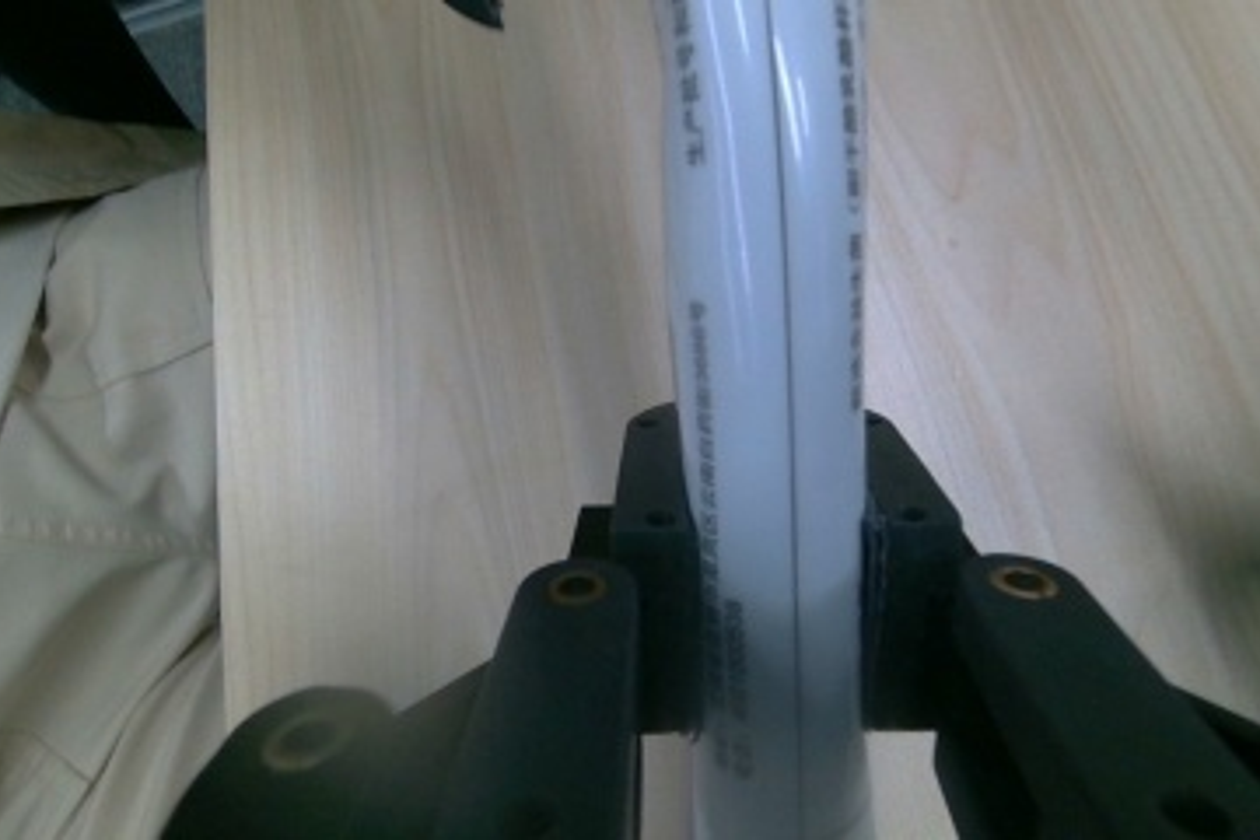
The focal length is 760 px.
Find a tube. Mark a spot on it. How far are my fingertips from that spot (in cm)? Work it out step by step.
Where the fingertips would meet: pixel (745, 463), depth ≈ 11.2 cm
Tube: pixel (764, 145), depth ≈ 6.7 cm
Forward = object depth - fingertip depth = 6.7 - 11.2 = -4.5 cm
Right of the fingertips ≈ -0.2 cm
Down from the fingertips ≈ -3.1 cm
Total distance = √(forward² + right² + down²) = √((-4.5)² + (-0.2)² + (-3.1)²) = 5.5 cm
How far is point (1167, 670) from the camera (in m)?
0.186
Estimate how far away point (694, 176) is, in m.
0.070
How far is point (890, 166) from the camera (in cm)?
23.3
